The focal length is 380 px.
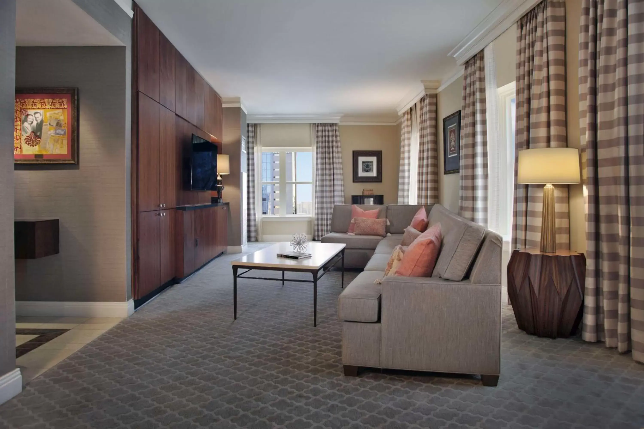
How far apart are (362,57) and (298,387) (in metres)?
4.03

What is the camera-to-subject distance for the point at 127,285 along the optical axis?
3289 mm

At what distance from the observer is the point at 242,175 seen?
7.09 m

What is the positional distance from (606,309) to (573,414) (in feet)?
3.46

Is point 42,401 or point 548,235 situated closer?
point 42,401

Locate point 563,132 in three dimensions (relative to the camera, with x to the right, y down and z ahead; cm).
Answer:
(188, -63, 295)

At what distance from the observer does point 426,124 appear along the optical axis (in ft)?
20.0

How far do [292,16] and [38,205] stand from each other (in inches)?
111

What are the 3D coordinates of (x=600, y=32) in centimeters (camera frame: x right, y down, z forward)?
(184, -120, 251)

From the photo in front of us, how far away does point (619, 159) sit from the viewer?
2363 millimetres

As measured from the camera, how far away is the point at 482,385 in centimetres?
203

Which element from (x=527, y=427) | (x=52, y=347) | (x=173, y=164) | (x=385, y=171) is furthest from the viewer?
(x=385, y=171)

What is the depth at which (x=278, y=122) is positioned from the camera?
27.4 ft

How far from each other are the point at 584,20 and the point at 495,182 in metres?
1.85

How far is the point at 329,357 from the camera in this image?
2383 mm

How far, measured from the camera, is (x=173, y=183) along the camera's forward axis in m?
4.35

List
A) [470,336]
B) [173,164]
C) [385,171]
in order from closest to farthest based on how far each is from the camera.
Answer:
[470,336] < [173,164] < [385,171]

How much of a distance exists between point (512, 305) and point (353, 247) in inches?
97.0

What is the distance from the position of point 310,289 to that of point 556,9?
3303mm

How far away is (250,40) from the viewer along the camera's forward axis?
166 inches

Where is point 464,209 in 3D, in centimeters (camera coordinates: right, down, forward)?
(172, -6, 459)

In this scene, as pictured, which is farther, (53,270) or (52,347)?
(53,270)
